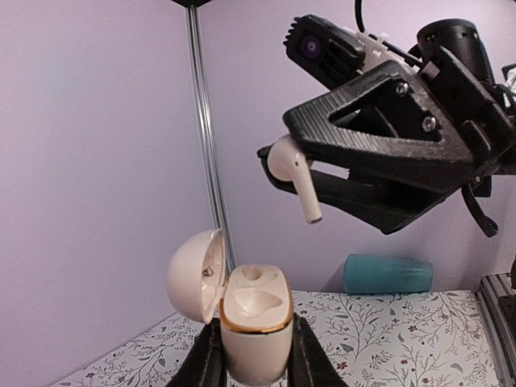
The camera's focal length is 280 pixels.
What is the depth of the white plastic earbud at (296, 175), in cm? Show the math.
Physical size ≈ 2.7 cm
Opposite edges: (273, 144), (319, 207)
Size in pixels = √((319 - 273)² + (207 - 144)²) = 78 px
Distance = focal length × physical size / size in pixels = 280 × 2.7 / 78 = 9.7 cm
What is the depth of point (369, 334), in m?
0.439
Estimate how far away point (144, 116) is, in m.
0.642
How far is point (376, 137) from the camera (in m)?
0.090
